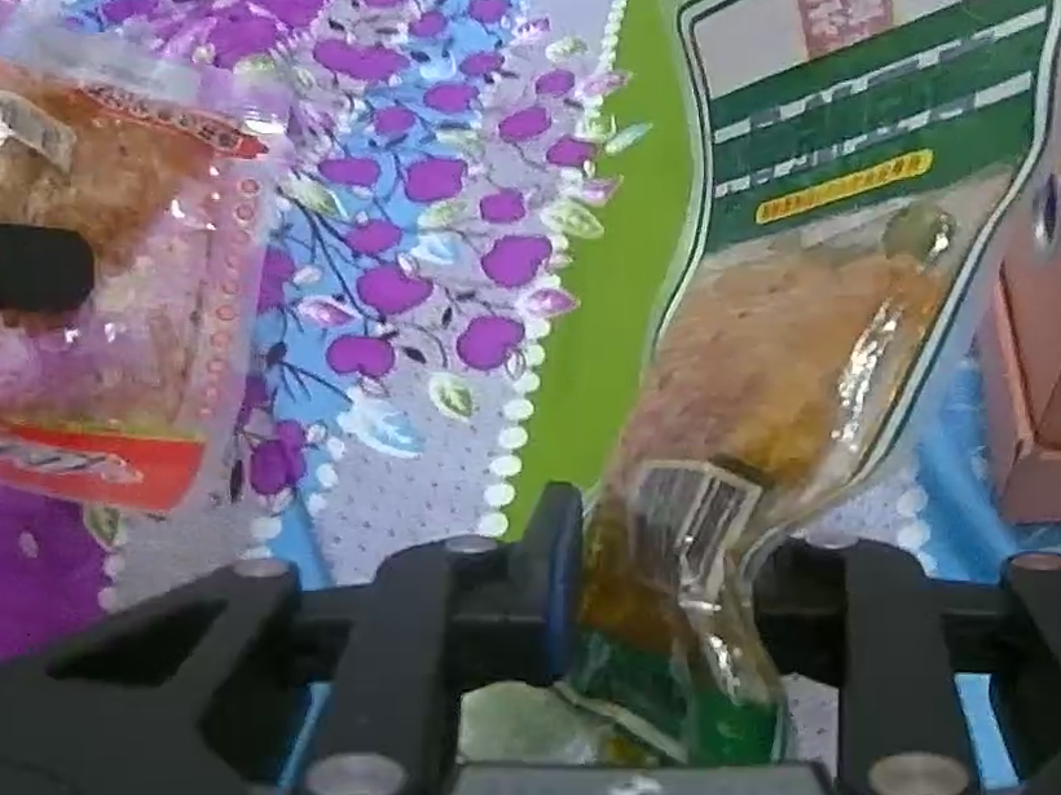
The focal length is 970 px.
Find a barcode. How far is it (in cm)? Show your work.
Location: (692, 509)
Endpoints: (650, 582), (709, 464)
Size in the image = sqrt((709 - 650)**2 + (582 - 464)**2) = 132 px
True size ~ 1.6 cm
Distance = focal length * true size / size in the image = 970 * 1.6 / 132 = 11.8 cm
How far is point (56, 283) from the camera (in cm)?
17.6
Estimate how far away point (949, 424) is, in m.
0.245
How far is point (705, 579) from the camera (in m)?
0.106
